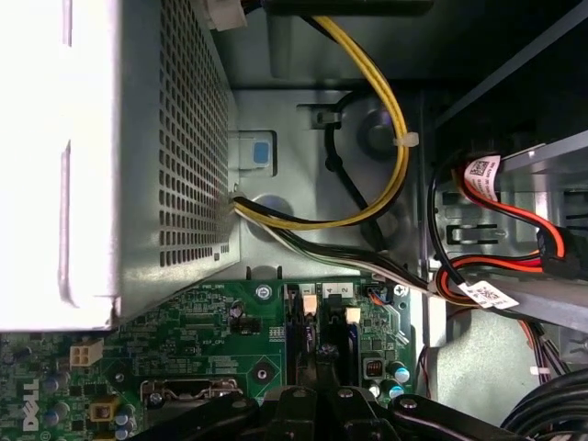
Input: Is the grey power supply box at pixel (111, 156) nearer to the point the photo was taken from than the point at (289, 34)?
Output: yes
